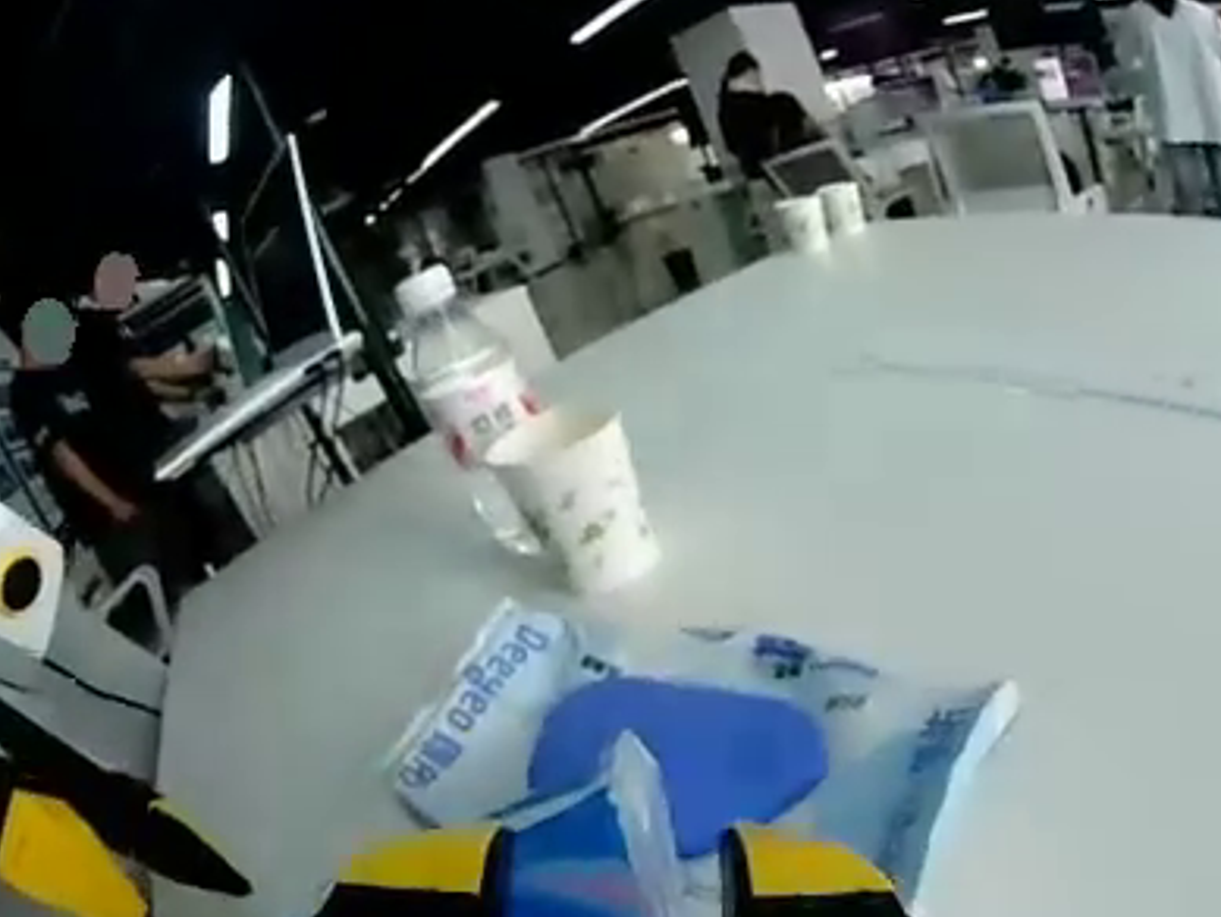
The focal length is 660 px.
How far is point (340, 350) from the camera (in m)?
0.628
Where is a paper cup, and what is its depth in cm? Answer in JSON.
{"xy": [560, 463], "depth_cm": 29.3}
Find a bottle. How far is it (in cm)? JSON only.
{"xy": [462, 372], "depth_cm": 34.9}
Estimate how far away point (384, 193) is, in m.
4.504
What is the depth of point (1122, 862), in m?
0.121
